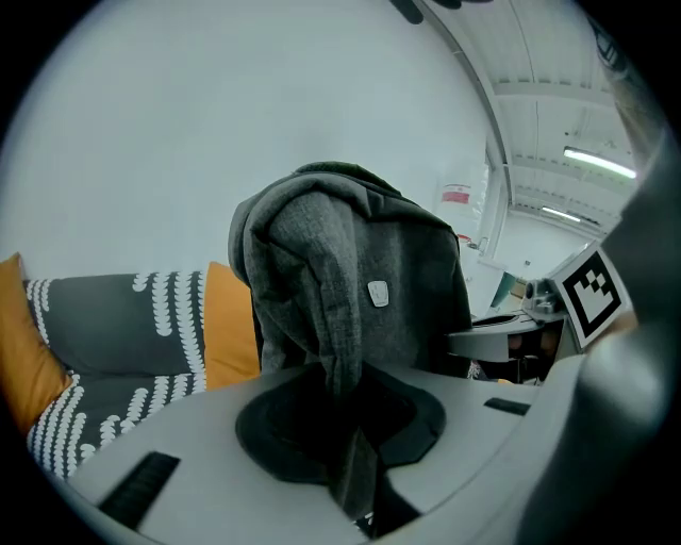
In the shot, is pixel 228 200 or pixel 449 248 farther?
pixel 228 200

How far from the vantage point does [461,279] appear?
0.152 meters

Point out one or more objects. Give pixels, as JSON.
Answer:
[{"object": "grey strap", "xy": [334, 318]}]

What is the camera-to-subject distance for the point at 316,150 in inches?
17.46

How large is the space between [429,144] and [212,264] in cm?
115.6

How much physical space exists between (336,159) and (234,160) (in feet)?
1.071

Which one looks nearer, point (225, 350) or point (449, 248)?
point (449, 248)

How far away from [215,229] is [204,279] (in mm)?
146

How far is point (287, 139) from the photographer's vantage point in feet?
1.268

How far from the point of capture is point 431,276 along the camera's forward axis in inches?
5.92

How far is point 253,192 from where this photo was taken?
1.308 feet

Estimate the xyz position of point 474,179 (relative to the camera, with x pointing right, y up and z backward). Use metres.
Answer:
(0.707, 0.506, -0.636)

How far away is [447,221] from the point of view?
2.570ft

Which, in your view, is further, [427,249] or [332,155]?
[332,155]

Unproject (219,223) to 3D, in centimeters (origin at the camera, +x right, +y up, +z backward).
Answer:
(-33.9, 14.4, -37.8)

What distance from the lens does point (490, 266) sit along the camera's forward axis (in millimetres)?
1281

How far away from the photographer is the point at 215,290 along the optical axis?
343mm

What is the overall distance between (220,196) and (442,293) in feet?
1.747
